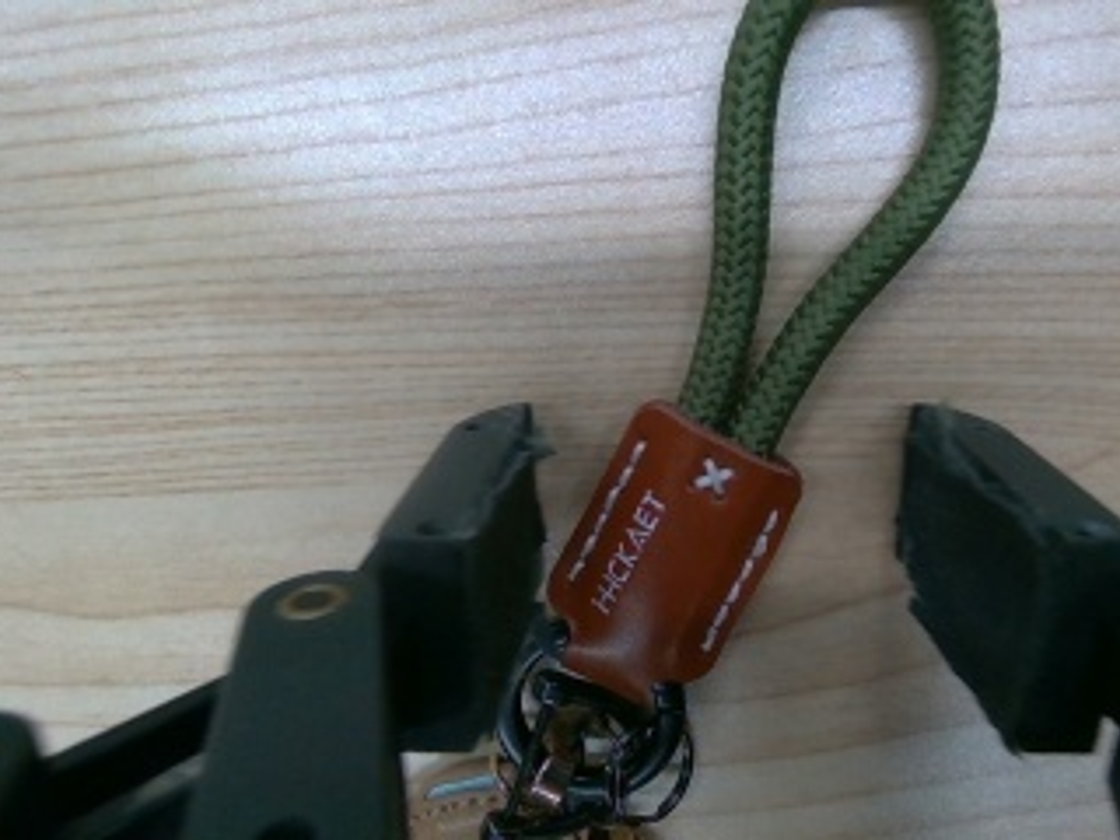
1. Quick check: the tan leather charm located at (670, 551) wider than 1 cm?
Yes.
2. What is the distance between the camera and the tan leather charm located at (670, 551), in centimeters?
Approximately 9.7 cm.
